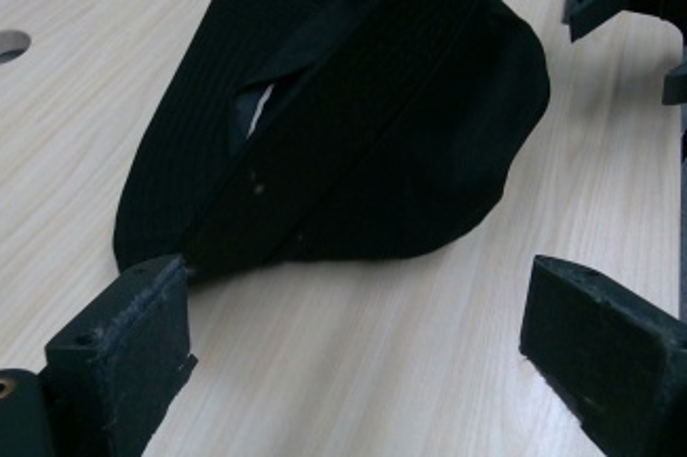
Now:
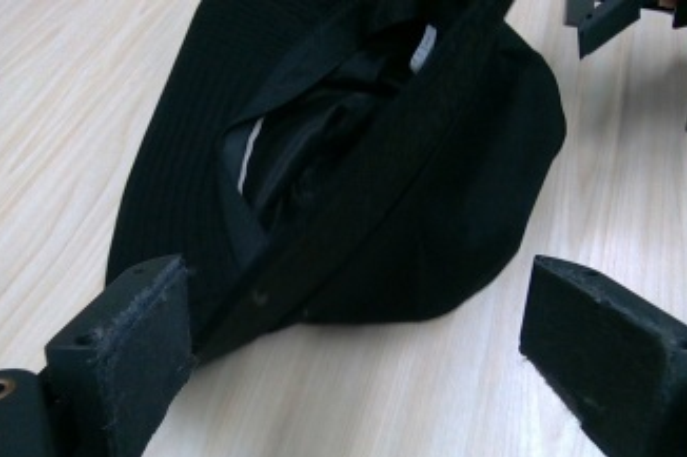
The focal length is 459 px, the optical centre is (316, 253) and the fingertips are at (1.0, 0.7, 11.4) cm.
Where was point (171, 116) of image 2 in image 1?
[189, 80]
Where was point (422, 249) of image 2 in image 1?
[410, 184]
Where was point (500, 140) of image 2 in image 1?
[488, 95]
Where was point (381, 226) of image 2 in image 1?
[371, 153]
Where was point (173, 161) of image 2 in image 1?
[189, 118]
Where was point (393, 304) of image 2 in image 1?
[380, 233]
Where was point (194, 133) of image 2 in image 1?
[210, 95]
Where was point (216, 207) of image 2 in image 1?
[224, 155]
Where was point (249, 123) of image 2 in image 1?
[261, 86]
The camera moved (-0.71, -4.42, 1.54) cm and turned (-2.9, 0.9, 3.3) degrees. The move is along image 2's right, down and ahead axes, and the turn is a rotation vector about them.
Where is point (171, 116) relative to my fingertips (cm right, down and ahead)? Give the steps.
Match in image 1: (189, 80)
Lens distortion: small
With the camera's turn undone = (189, 80) rotated by (2.9, -0.9, -3.3) degrees = (168, 60)
Parallax in y = 60 - 116 = -56 px
Pixels from centre = 60 - 253 = -193 px
Depth = (focal length * move down - pixels from centre * move ahead) / parallax = (459 * (-4.42) - (-193) * 1.54) / (-56) = (-2028.78 - (-297.22)) / (-56) = -1731.56 / (-56) = 30.9 cm
Right of the camera = (x - centre x) * depth / focal length = (171 - 316) * 30.9 / 459 = -9.8 cm
Down from the camera = (y - centre y) * depth / focal length = (116 - 253) * 30.9 / 459 = -9.2 cm
Offset = (right, down, depth) - fingertips = (-9.8, -9.2, 30.9) - (1.0, 0.7, 11.4) = (-10.8, -9.9, 19.5) cm
Between the fingers? no
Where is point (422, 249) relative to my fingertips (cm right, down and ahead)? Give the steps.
Match in image 1: (410, 184)
Lens distortion: small
With the camera's turn undone = (410, 184) rotated by (2.9, -0.9, -3.3) degrees = (399, 155)
Parallax in y = 155 - 249 = -94 px
Pixels from centre = 155 - 253 = -98 px
Depth = (focal length * move down - pixels from centre * move ahead) / parallax = (459 * (-4.42) - (-98) * 1.54) / (-94) = (-2028.78 - (-150.92)) / (-94) = -1877.86 / (-94) = 20.0 cm
Right of the camera = (x - centre x) * depth / focal length = (422 - 316) * 20.0 / 459 = 4.6 cm
Down from the camera = (y - centre y) * depth / focal length = (249 - 253) * 20.0 / 459 = -0.2 cm
Offset = (right, down, depth) - fingertips = (4.6, -0.2, 20.0) - (1.0, 0.7, 11.4) = (3.6, -0.9, 8.6) cm
Between the fingers? no
